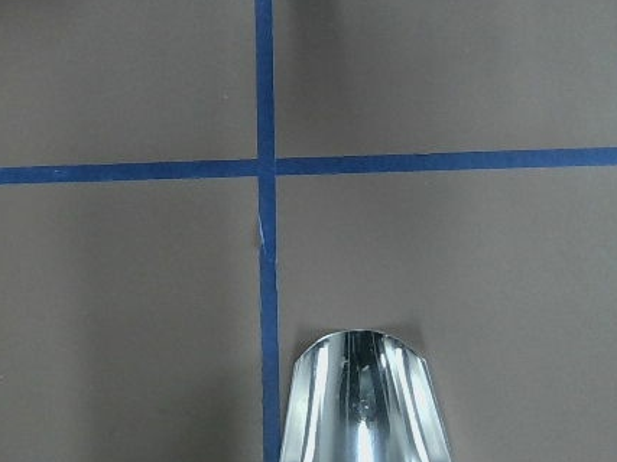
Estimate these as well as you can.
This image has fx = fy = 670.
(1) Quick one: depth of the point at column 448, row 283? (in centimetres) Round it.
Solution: 38 cm.
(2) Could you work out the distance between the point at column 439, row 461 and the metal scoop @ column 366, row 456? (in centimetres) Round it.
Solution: 4 cm.
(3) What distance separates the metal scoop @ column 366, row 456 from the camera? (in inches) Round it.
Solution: 14 in.
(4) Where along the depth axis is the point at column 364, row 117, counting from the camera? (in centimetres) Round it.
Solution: 38 cm.
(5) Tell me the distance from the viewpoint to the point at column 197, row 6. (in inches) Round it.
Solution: 15 in.
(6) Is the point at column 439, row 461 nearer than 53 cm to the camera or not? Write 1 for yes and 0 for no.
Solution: 1
